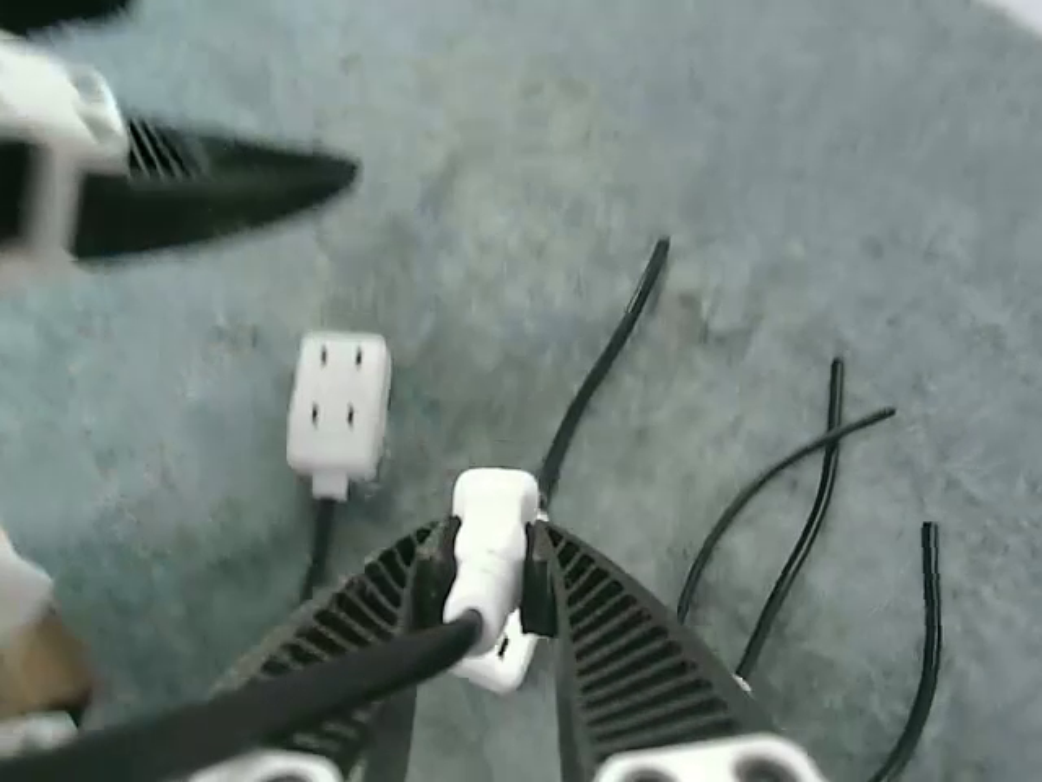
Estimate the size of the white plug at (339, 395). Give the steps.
Real size ≈ 5.7 cm
Endpoints: (328, 497), (347, 332)
Size in pixels = √((347 − 328)² + (497 − 332)²) = 166 px
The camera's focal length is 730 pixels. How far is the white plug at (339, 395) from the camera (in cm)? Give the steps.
Depth = focal length × real size / size in pixels = 730 × 5.7 / 166 = 25.1 cm
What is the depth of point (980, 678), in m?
0.24
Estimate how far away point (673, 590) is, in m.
0.25
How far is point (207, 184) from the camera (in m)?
0.15
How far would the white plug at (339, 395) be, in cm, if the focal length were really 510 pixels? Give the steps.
Depth = focal length × real size / size in pixels = 510 × 5.7 / 166 = 17.5 cm
